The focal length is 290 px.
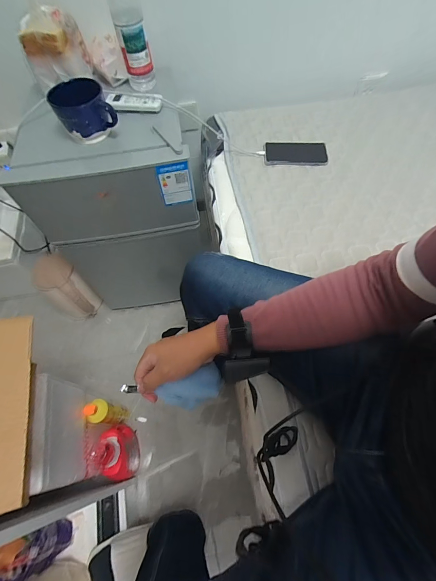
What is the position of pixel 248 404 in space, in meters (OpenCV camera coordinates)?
(0.058, 0.217, 0.549)

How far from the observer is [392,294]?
0.37 meters

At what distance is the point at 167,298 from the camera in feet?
3.73

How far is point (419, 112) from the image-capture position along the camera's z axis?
2.763 ft

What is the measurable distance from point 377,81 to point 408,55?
0.10 metres

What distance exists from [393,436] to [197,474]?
2.428 ft

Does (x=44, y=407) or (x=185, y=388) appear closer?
(x=185, y=388)

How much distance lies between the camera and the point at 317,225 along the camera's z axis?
678 millimetres

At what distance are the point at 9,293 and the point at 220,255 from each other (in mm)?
982

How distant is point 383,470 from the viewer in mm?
345

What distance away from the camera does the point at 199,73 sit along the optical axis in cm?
85.6

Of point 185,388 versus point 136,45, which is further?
point 136,45

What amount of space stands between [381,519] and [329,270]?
0.43 metres

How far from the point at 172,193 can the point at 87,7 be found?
44.5 centimetres

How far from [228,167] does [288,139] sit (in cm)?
19.4

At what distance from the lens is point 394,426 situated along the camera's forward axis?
362 mm

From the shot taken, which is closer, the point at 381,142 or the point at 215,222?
the point at 215,222

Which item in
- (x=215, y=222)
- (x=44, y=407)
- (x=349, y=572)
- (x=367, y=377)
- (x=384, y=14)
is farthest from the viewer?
(x=384, y=14)

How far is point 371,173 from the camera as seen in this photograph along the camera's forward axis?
748 millimetres

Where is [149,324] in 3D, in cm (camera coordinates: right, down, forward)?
(-25.9, 12.7, 108.2)

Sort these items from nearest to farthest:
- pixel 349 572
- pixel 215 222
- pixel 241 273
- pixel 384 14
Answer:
pixel 349 572 < pixel 241 273 < pixel 215 222 < pixel 384 14

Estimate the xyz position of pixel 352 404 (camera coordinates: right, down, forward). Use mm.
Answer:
(202, 171, 432)

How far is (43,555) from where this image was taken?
0.62 meters
